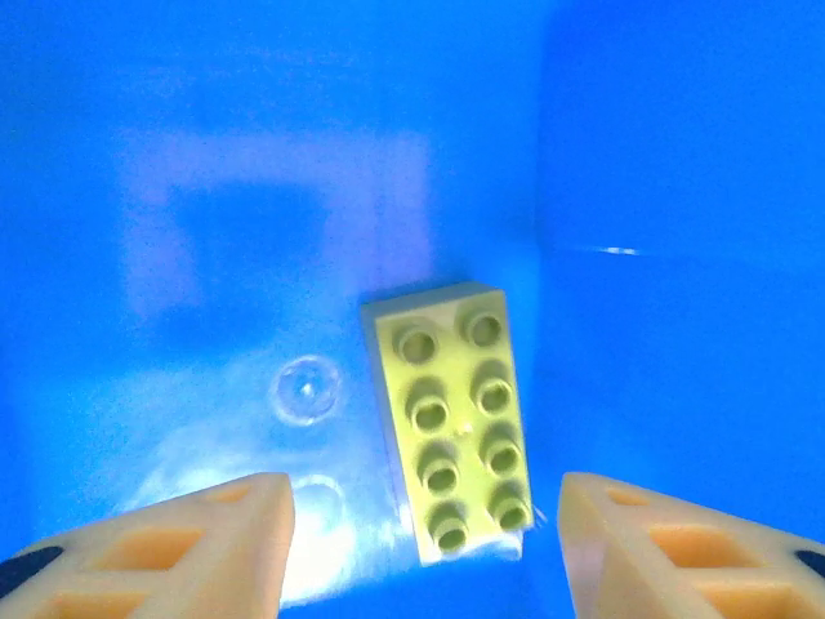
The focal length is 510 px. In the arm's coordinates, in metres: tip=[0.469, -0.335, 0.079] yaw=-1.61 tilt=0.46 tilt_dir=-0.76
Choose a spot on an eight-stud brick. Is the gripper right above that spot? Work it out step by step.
Eight-stud brick: pixel (451, 418)
Where the gripper would land: (391, 450)
Offset right in the image ~ 0.014 m
Offset up in the image ~ 0.007 m
Image right, in the arm's axes = (cos(yaw), sin(yaw)) = (cos(-1.61), sin(-1.61)) = (-0.039, -0.999)
Image up, in the arm's axes = (-sin(yaw), cos(yaw)) = (0.999, -0.039)
Move = offset right * image right + offset up * image up = 0.014 * (-0.039, -0.999) + 0.007 * (0.999, -0.039) = (0.006, -0.014) m
New position = tip + move = (0.469, -0.335) + (0.006, -0.014) = (0.475, -0.349) m
Distance to move = sqrt(0.006**2 + (-0.014)**2) = 0.015 m
Lined up (within 0.02 m)? 0.015 < 0.02, so yes
